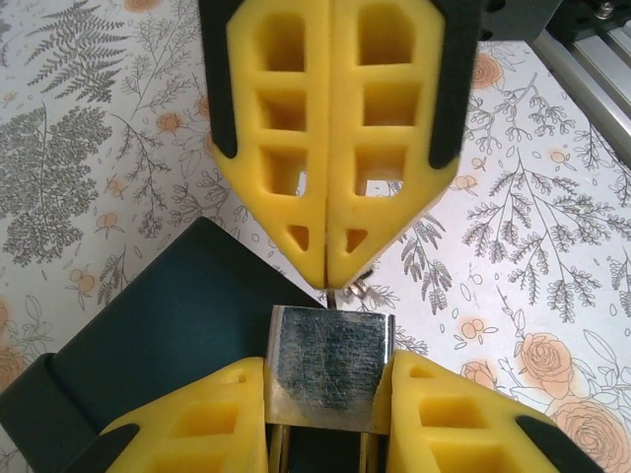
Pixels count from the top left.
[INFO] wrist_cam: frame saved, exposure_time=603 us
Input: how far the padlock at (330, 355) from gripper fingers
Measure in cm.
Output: 1.2
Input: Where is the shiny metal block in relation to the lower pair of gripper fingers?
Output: Between the fingertips
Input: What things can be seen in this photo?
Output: There are gripper fingers, a shiny metal block, a dark flat object and a surface with a floral pattern.
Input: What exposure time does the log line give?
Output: The log line gives an exposure time of 603 us.
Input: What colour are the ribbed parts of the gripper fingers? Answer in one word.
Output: Yellow
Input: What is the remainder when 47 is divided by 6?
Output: The remainder is 5, because 6 times 7 is 42 and 47 minus 42 is 5.
